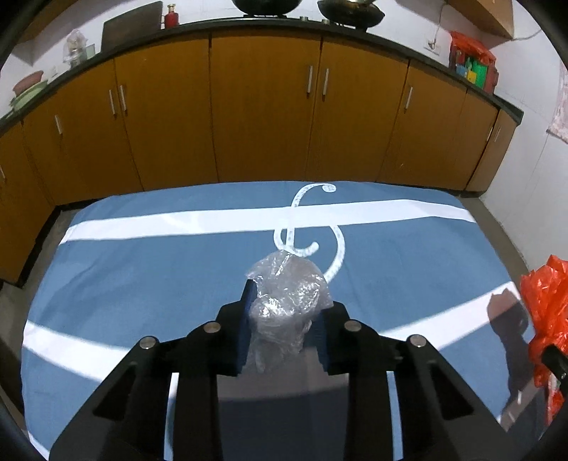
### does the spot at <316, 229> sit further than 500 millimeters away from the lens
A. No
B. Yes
A.

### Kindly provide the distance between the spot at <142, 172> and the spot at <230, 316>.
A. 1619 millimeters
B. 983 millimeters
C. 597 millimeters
B.

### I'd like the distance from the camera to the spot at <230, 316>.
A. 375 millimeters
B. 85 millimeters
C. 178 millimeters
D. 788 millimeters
B.

